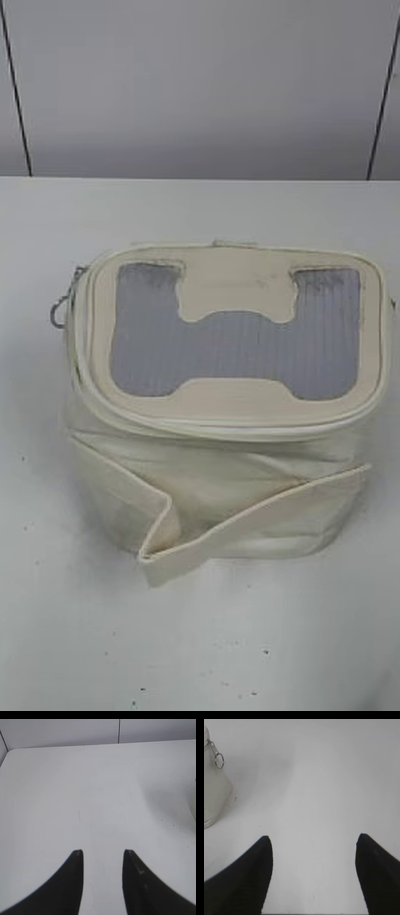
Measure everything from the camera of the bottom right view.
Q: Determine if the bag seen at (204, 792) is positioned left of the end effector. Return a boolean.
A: true
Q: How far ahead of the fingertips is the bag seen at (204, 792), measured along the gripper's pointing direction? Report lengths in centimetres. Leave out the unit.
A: 20.9
